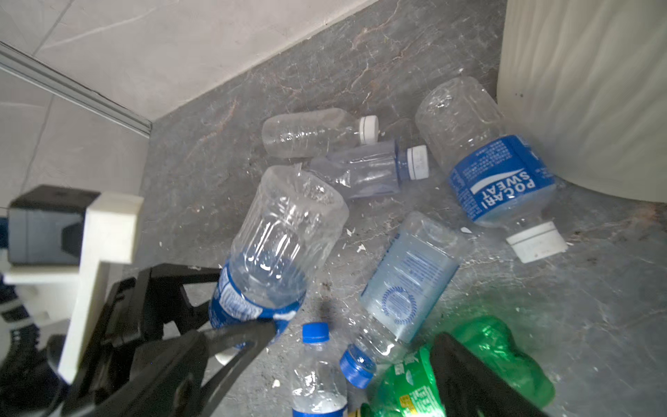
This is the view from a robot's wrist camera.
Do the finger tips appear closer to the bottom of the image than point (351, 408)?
No.
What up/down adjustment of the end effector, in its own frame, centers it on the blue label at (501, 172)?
The up/down offset of the blue label at (501, 172) from the tool axis, in the end effector's frame, is 3.0 centimetres up.
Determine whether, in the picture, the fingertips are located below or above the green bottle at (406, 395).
The fingertips appear above the green bottle at (406, 395) in the picture.
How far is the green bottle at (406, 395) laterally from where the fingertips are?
7.0 centimetres to the right or so.
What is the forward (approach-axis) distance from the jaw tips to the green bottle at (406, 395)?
Around 3.9 centimetres to go.
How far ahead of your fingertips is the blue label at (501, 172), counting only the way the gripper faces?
Looks like 10.8 centimetres.
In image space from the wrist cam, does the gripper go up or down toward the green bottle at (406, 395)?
It has to go down to point at the green bottle at (406, 395).
